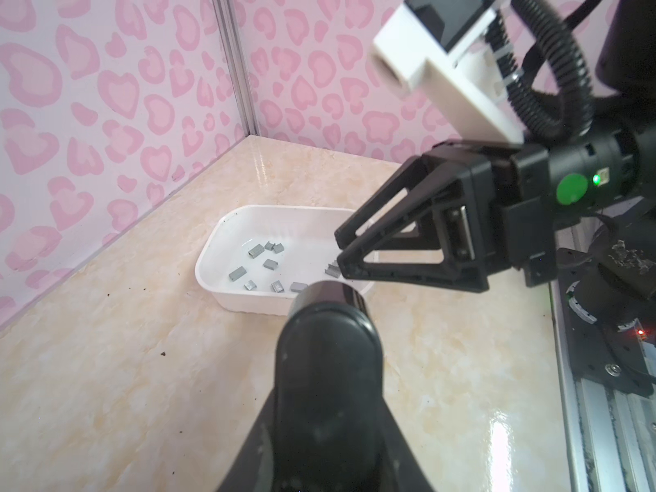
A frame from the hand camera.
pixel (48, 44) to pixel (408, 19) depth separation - 264 mm
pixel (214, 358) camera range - 351 mm
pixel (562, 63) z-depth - 113 mm
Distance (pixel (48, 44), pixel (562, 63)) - 609 mm
